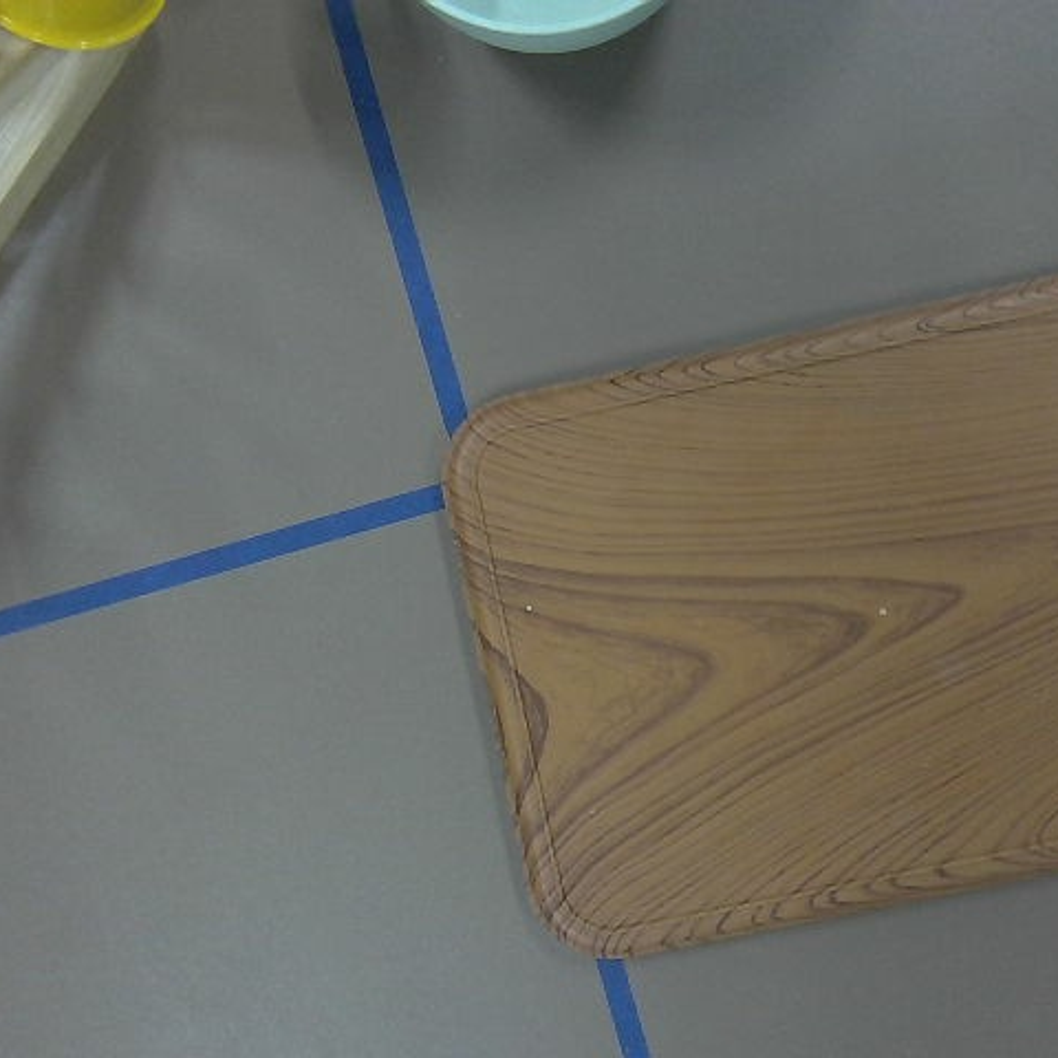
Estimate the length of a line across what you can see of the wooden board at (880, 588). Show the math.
Real size ≈ 20.9 cm
Endpoints: (825, 332), (945, 890)
Apparent size = sqrt((945 - 825)^2 + (890 - 332)^2) = 571 px
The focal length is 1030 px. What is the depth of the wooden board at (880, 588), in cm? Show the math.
Depth = focal length * real size / apparent size = 1030 * 20.9 / 571 = 37.7 cm
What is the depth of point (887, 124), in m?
0.390
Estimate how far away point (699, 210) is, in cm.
39.2
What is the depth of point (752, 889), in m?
0.374
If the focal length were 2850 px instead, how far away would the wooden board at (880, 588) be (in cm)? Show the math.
Depth = focal length * real size / apparent size = 2850 * 20.9 / 571 = 104.3 cm
